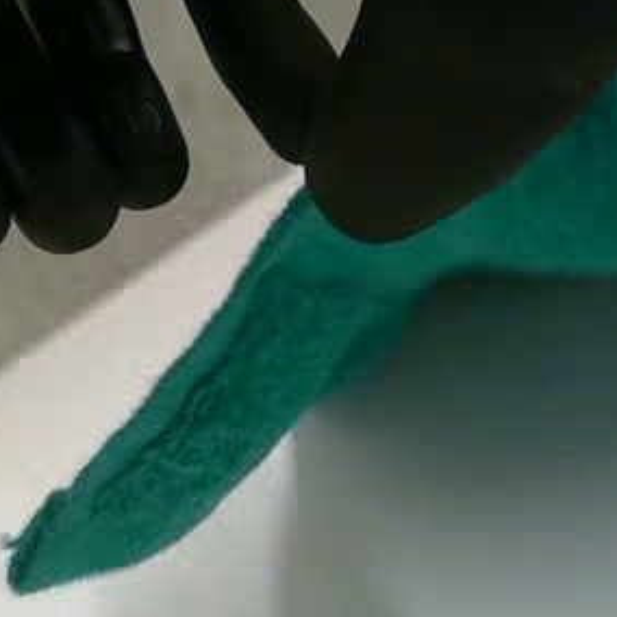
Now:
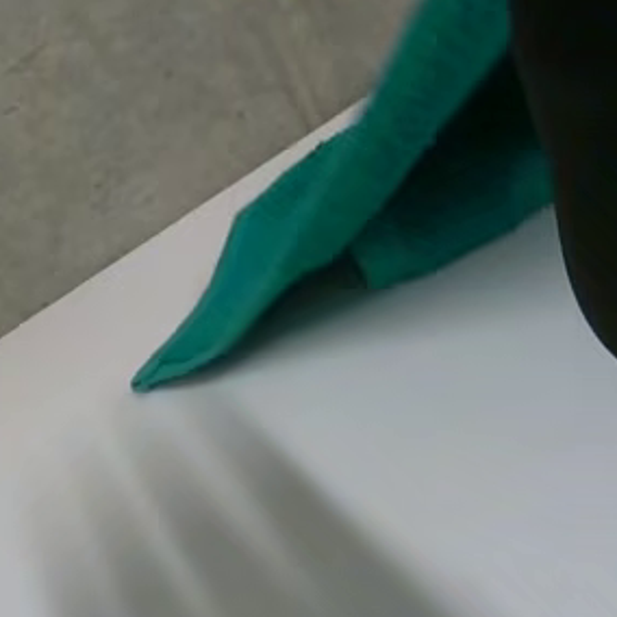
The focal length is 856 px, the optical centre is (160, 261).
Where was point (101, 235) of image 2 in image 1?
[267, 155]
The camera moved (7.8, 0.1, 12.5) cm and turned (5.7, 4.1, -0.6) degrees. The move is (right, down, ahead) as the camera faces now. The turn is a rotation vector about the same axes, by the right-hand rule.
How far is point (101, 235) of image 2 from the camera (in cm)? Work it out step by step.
Match in image 1: (267, 155)
Lens distortion: small
With the camera's turn undone = (267, 155) rotated by (-5.7, -4.1, 0.6) degrees = (205, 242)
Disparity in x = 205 - 101 = 104 px
Pixels from centre = 205 - 160 = 45 px
Depth = (focal length * move right - pixels from centre * move ahead) / disparity = (856 * 7.8 - 45 * 12.5) / 104 = (6676.8 - 562.5) / 104 = 6114.3 / 104 = 58.8 cm
